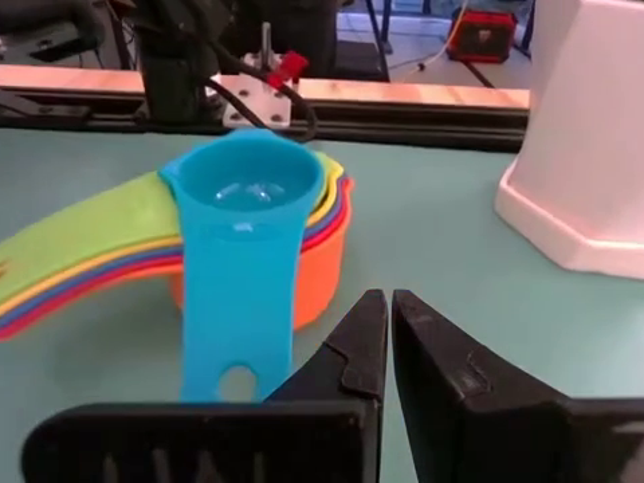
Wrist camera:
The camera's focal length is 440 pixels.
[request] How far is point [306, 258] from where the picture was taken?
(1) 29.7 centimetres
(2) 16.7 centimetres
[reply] 2
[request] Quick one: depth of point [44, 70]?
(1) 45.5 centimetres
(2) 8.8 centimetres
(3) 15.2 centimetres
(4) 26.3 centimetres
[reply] 1
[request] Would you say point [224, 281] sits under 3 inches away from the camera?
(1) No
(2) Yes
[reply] 1
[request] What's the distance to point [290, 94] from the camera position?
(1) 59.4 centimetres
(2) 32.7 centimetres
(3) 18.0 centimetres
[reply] 2
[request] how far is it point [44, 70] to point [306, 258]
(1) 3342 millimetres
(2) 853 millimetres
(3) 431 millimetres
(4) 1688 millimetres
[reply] 3
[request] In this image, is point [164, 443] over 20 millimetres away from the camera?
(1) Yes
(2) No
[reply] 1
